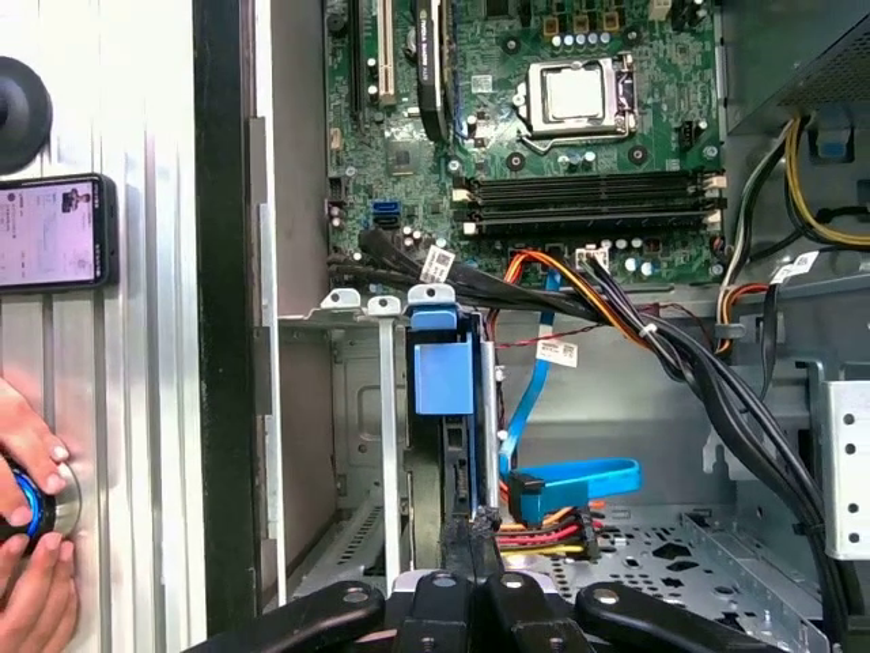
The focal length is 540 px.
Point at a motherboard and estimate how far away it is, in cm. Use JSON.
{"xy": [499, 128], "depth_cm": 33.7}
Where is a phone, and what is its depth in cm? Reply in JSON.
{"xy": [59, 221], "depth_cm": 36.7}
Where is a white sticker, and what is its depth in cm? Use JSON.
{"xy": [560, 353], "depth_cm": 29.4}
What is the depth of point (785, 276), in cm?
25.8
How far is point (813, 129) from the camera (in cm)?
33.0
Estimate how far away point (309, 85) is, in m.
0.324
